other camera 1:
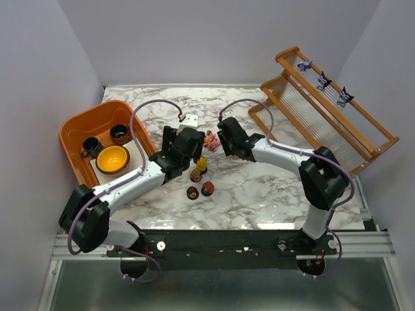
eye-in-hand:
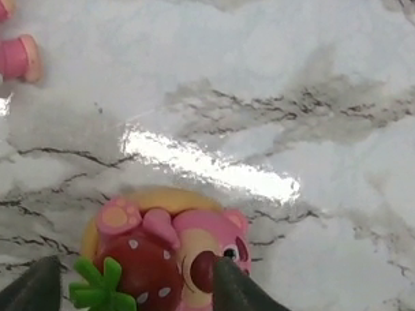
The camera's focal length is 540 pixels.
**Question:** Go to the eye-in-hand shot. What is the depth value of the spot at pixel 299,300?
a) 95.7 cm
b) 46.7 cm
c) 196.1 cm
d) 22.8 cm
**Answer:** d)

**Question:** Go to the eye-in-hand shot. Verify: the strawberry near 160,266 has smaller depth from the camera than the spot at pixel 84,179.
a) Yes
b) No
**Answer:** a)

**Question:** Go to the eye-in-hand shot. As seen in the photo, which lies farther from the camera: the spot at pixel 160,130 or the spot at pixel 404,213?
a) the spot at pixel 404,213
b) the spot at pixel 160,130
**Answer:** a)

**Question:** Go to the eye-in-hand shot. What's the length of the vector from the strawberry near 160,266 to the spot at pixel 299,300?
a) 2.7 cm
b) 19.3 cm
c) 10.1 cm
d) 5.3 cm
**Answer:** c)

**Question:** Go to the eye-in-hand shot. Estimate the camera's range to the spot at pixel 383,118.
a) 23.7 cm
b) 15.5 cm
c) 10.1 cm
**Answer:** a)

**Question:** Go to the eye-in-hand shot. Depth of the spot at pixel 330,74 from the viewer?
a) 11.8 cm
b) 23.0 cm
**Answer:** b)

